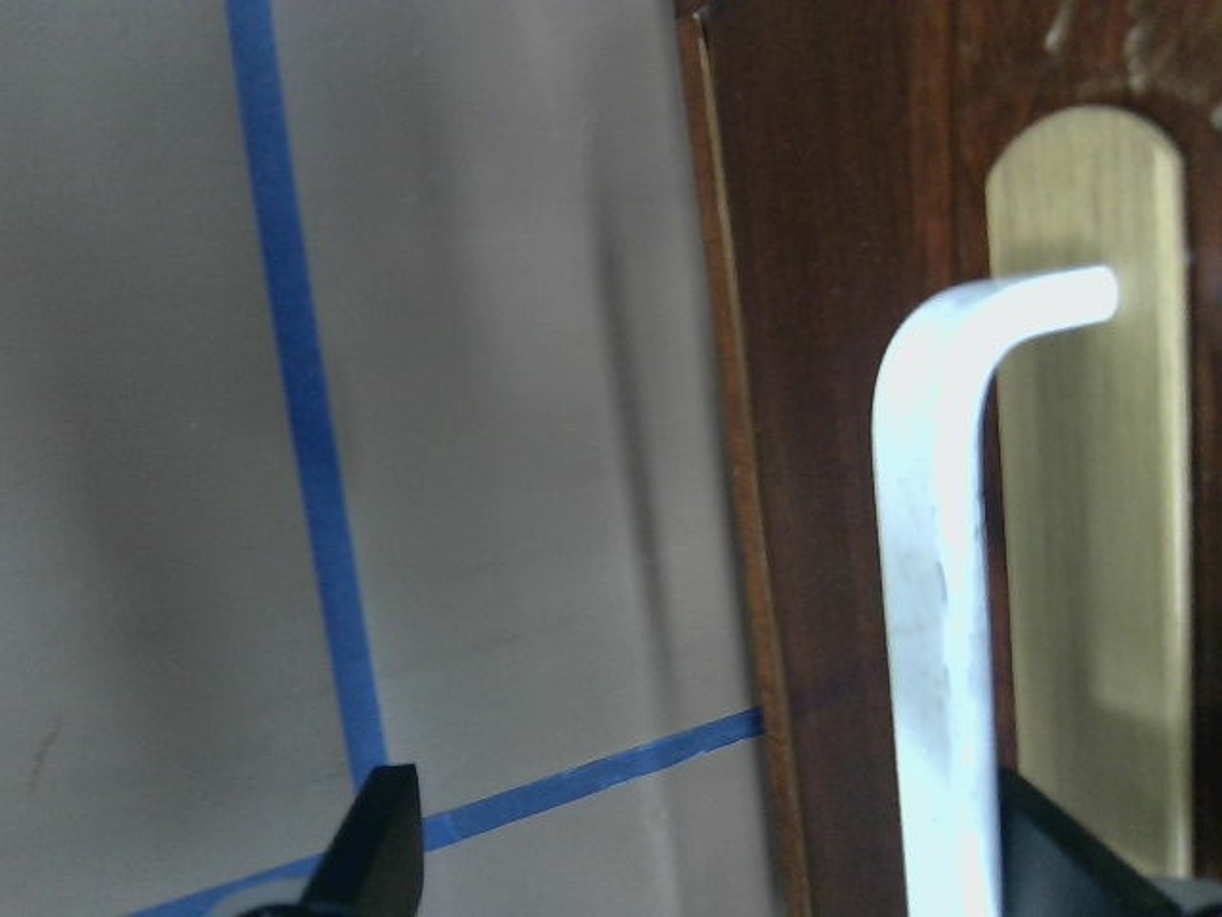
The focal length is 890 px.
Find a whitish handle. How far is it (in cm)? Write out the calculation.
Location: (936, 572)
Edges: (901, 844), (1009, 279)
Apparent span = sqrt((1009 - 901)^2 + (844 - 279)^2) = 575 px
Real span: about 8.8 cm
Distance = focal length * real span / apparent span = 890 * 8.8 / 575 = 13.6 cm
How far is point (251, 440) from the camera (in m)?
0.22
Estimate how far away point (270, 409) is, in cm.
22.0
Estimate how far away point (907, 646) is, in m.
0.13
